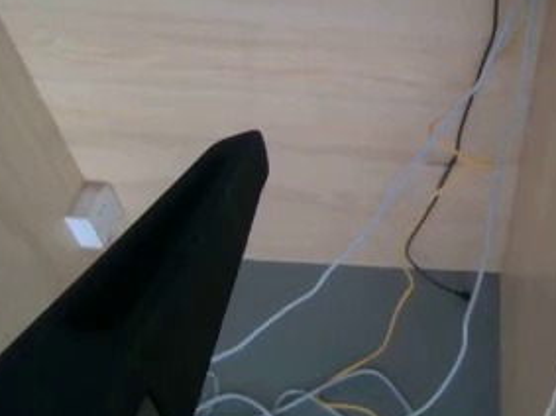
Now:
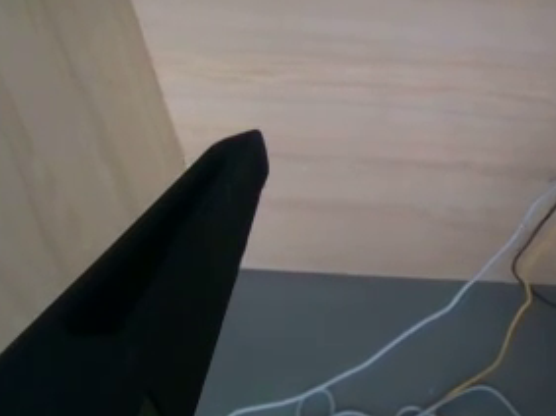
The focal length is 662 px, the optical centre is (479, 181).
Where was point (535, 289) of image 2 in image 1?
[428, 274]
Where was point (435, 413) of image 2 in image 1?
[317, 395]
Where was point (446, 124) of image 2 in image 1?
[315, 105]
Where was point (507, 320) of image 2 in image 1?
[402, 305]
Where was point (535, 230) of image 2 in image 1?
[424, 214]
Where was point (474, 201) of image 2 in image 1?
[358, 184]
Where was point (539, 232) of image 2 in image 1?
[428, 216]
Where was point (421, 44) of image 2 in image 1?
[274, 23]
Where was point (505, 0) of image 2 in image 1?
out of view
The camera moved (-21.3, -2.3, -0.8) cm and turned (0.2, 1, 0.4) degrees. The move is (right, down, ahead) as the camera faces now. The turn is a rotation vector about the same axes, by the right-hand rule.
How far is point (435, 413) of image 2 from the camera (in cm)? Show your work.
In image 1: (317, 395)
Lens distortion: small
With the camera's turn undone = (317, 395) rotated by (-0.2, -1, -0.4) degrees = (306, 400)
Parallax in x = 306 - 435 = -129 px
Pixels from centre = 306 - 479 = -173 px
Depth = (focal length * move right - pixels from centre * move ahead) / parallax = (662 * (-21.3) - (-173) * (-0.8)) / (-129) = (-14100.6 - 138.4) / (-129) = -14239 / (-129) = 110.4 cm
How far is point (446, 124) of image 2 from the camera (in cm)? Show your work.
In image 1: (315, 105)
Lens distortion: small
With the camera's turn undone = (315, 105) rotated by (-0.2, -1, -0.4) degrees = (302, 108)
Parallax in x = 302 - 446 = -144 px
Pixels from centre = 302 - 479 = -177 px
Depth = (focal length * move right - pixels from centre * move ahead) / parallax = (662 * (-21.3) - (-177) * (-0.8)) / (-144) = (-14100.6 - 141.6) / (-144) = -14242.2 / (-144) = 98.9 cm
